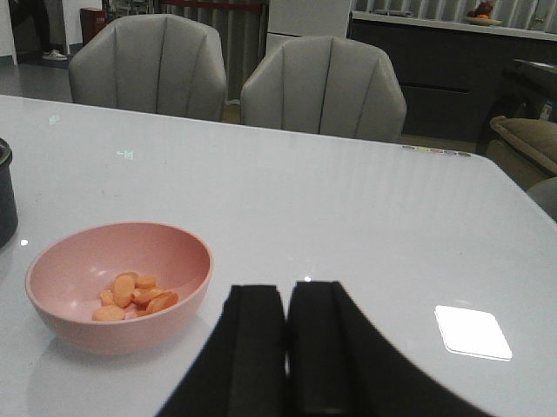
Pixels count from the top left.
Query: In this image, is the pink bowl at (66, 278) less than 8 inches from the tips of the fingers?
Result: no
